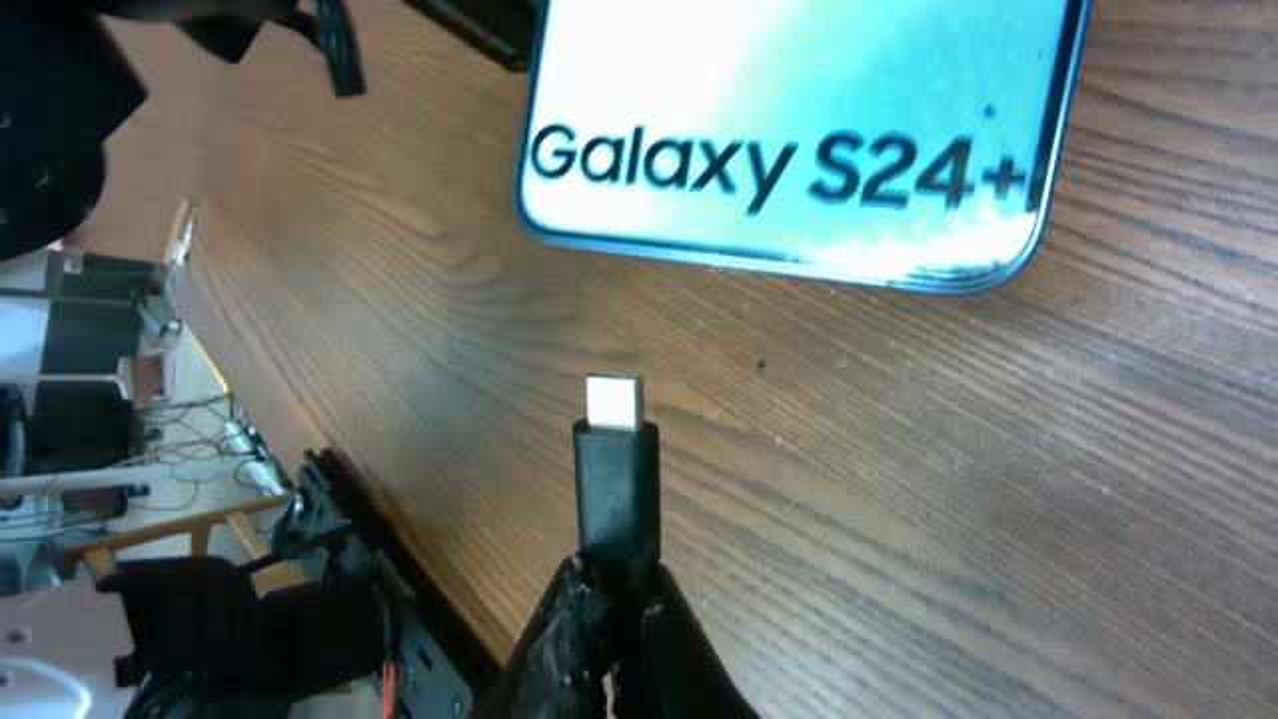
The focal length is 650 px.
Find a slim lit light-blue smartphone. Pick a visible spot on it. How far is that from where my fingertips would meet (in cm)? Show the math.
Where the fingertips would meet: pixel (631, 594), depth ~ 9.5 cm
Slim lit light-blue smartphone: pixel (801, 138), depth ~ 8.6 cm
Forward = object depth - fingertip depth = 8.6 - 9.5 = -0.9 cm
Right of the fingertips ~ 2.3 cm
Down from the fingertips ~ -6.4 cm
Distance = sqrt(forward**2 + right**2 + down**2) = sqrt((-0.9)**2 + 2.3**2 + (-6.4)**2) = 6.9 cm
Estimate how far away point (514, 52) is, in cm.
15.0
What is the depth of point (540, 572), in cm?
36.0
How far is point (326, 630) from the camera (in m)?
0.359
